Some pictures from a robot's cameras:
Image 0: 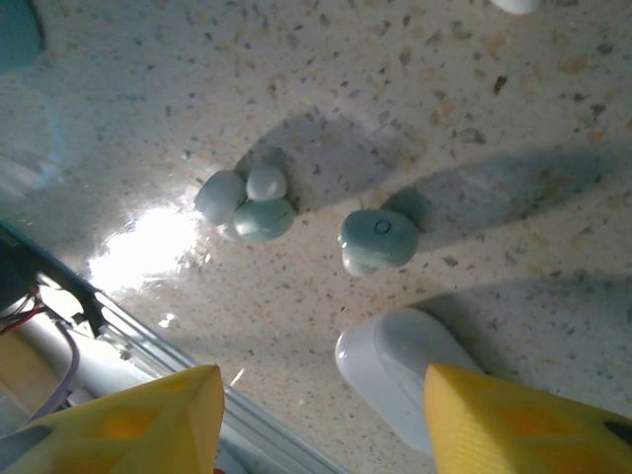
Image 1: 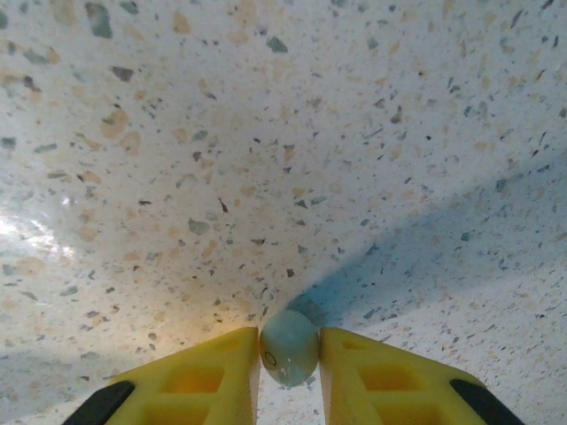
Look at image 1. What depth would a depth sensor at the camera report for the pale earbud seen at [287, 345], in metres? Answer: 0.084 metres.
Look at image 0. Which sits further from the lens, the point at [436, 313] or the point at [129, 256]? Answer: The point at [129, 256].
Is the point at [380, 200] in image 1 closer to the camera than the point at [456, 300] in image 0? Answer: Yes.
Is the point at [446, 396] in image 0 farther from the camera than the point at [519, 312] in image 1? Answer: No.
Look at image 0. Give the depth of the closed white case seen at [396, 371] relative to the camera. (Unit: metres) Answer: 0.114 metres.
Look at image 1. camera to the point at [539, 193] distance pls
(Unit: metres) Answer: 0.102 metres.
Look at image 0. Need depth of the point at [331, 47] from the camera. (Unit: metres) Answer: 0.090 metres.
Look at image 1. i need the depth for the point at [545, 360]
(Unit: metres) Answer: 0.166 metres.
